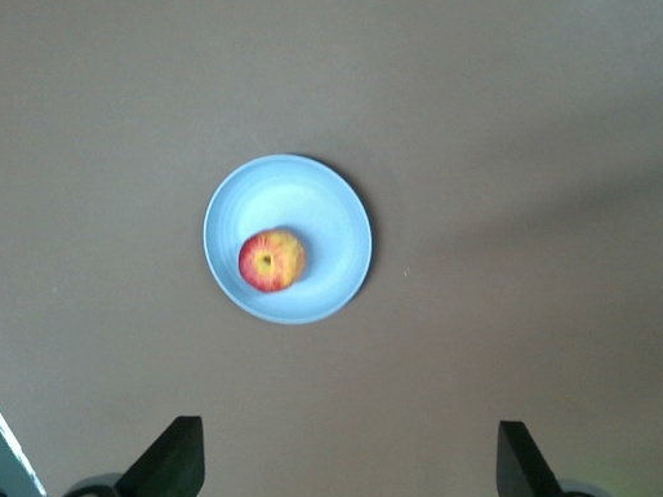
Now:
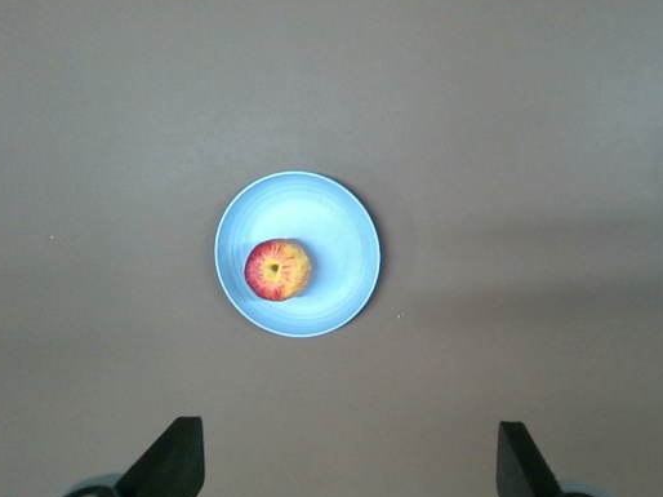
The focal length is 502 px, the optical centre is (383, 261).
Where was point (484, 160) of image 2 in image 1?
[446, 91]
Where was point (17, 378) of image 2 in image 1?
[68, 429]
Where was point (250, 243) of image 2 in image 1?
[240, 242]
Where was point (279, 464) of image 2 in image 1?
[331, 445]
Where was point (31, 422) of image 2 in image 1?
[94, 465]
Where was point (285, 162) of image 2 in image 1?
[249, 151]
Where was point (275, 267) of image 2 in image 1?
[267, 259]
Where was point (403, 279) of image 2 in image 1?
[398, 235]
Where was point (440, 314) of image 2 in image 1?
[446, 260]
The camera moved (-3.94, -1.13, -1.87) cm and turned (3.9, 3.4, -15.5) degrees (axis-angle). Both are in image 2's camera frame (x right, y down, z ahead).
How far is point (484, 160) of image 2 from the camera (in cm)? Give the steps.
In image 1: (446, 91)
Lens distortion: small
Without the rotation = (446, 91) rotated by (-3.9, -3.4, 15.5) degrees = (453, 147)
Disparity in x = 453 - 484 = -31 px
Pixels from centre = 453 - 383 = 70 px
Depth = (focal length · move right - pixels from centre · move ahead) / disparity = (502 · (-3.94) - 70 · (-1.87)) / (-31) = (-1977.88 - (-130.9)) / (-31) = -1846.98 / (-31) = 59.6 cm
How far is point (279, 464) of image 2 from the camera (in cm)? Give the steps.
In image 1: (331, 445)
Lens distortion: small
Without the rotation = (331, 445) rotated by (-3.9, -3.4, 15.5) degrees = (245, 461)
Disparity in x = 245 - 279 = -34 px
Pixels from centre = 245 - 383 = -138 px
Depth = (focal length · move right - pixels from centre · move ahead) / disparity = (502 · (-3.94) - (-138) · (-1.87)) / (-34) = (-1977.88 - 258.06) / (-34) = -2235.94 / (-34) = 65.8 cm
